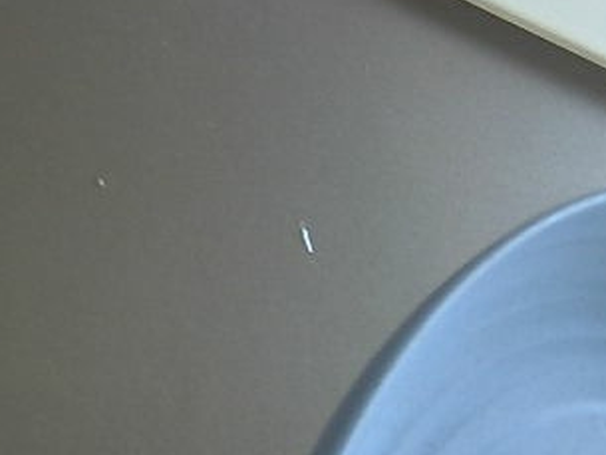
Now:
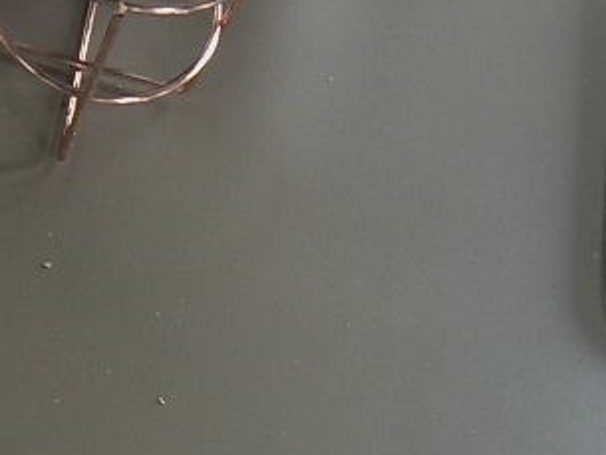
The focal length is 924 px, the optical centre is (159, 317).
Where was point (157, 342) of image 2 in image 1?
out of view
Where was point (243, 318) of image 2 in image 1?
out of view
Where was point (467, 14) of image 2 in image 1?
out of view
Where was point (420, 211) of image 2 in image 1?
out of view
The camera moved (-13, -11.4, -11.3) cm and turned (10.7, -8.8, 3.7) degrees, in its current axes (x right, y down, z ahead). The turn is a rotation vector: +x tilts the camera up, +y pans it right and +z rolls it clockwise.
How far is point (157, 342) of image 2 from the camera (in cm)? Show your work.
Match in image 1: out of view, so can't triangulate
Estimated depth ≈ 36.7 cm
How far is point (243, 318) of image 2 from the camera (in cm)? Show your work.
Match in image 1: out of view, so can't triangulate
Estimated depth ≈ 37.9 cm
